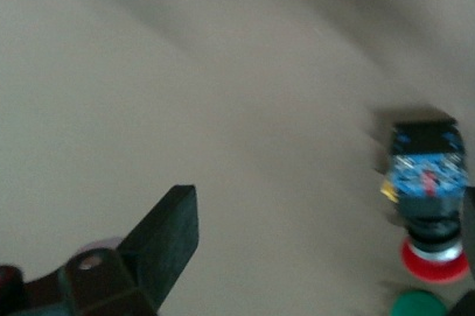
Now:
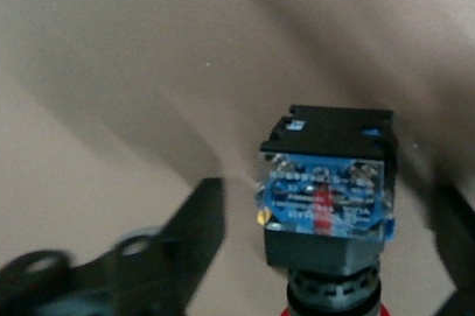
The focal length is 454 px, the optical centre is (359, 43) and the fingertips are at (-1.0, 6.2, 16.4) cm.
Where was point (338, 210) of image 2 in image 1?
[437, 182]
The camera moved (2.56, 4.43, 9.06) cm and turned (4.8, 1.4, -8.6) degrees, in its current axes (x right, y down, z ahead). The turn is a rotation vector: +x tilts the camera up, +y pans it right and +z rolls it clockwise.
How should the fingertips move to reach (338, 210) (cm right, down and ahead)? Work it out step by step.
Same point in image 1: (437, 182)
Lens distortion: small
Corrected for the turn = (437, 182) rotated by (-4.8, -1.4, 8.6) degrees = (403, 234)
Parallax in x = 403 - 338 = 65 px
Pixels from centre = 403 - 359 = 44 px
Depth = (focal length × move right - pixels from centre × move ahead) / parallax = (454 × 2.56 - 44 × 9.06) / 65 = (1162.24 - 398.64) / 65 = 763.6 / 65 = 11.7 cm
Right of the camera = (x - centre x) × depth / focal length = (338 - 359) × 11.7 / 454 = -0.5 cm
Down from the camera = (y - centre y) × depth / focal length = (210 - 43) × 11.7 / 454 = 4.3 cm
From the fingertips = (right, down, depth) - fingertips = (-0.5, 4.3, 11.7) - (-1.0, 6.2, 16.4) = (0.5, -1.9, -4.7) cm
If I closed now, would that point be between the fingertips? no
